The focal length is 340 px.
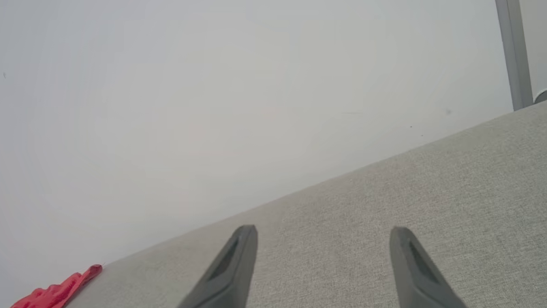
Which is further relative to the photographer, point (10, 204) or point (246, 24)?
point (10, 204)

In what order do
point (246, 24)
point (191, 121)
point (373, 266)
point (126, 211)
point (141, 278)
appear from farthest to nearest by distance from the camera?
point (126, 211) → point (191, 121) → point (246, 24) → point (141, 278) → point (373, 266)

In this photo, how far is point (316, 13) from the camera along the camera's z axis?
1.662 feet

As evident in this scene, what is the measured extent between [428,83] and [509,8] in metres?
0.162

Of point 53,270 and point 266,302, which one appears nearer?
point 266,302

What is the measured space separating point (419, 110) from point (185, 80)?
389mm

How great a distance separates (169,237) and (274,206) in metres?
0.390

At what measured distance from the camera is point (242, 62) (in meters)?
0.556

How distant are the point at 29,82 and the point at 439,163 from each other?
66.6 centimetres

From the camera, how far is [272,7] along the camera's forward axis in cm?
51.3

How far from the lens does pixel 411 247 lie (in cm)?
9.3

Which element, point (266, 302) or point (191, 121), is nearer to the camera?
point (266, 302)

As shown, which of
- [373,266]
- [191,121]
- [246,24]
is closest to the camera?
[373,266]

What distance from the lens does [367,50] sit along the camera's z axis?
1.698 feet

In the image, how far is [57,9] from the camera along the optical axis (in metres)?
0.566

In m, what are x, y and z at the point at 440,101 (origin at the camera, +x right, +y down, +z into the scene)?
(0.275, -0.087, 0.533)

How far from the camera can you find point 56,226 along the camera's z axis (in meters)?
0.776

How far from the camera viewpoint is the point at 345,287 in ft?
0.823

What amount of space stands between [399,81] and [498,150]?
0.252 meters

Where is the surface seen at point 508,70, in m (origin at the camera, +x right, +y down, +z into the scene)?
(0.371, -0.134, 0.497)

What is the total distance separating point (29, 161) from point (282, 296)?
0.646m

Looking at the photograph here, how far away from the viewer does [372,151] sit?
1.937 feet

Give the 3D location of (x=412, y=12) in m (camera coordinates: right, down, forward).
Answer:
(0.203, -0.208, 0.484)
